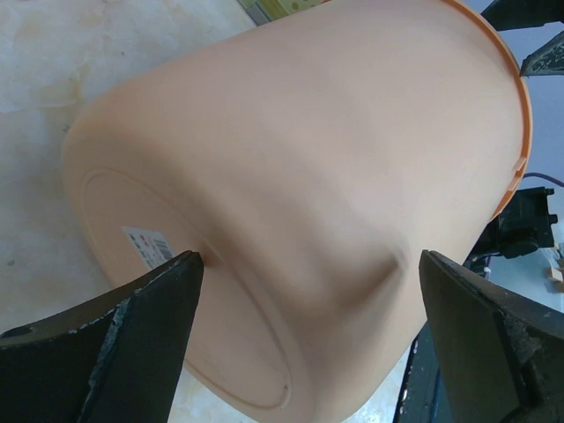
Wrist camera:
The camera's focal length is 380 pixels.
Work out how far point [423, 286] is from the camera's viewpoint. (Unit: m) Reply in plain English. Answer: 0.140 meters.
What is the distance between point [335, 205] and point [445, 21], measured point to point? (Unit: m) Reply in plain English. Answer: Around 0.155 meters, point to point.
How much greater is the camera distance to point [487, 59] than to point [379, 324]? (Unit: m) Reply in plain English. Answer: Around 0.078 meters, I think.
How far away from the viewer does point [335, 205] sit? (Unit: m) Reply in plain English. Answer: It's about 0.136 meters away.
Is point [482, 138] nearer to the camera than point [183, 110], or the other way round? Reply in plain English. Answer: Point [183, 110], it seems.
